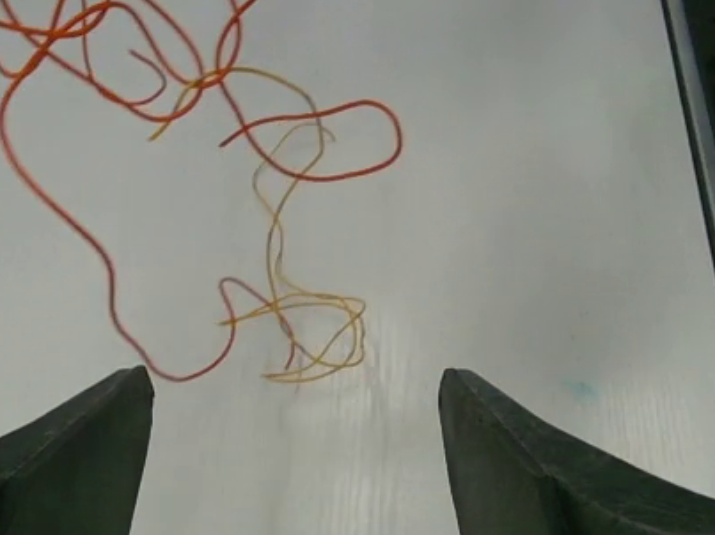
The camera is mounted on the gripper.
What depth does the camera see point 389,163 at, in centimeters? Depth: 46.4 centimeters.
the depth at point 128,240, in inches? The depth is 18.0 inches.
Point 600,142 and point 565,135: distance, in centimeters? The distance is about 2.2 centimeters.
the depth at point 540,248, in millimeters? Maybe 414 millimeters.
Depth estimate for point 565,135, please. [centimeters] Around 45.9 centimeters.
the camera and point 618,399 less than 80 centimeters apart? yes
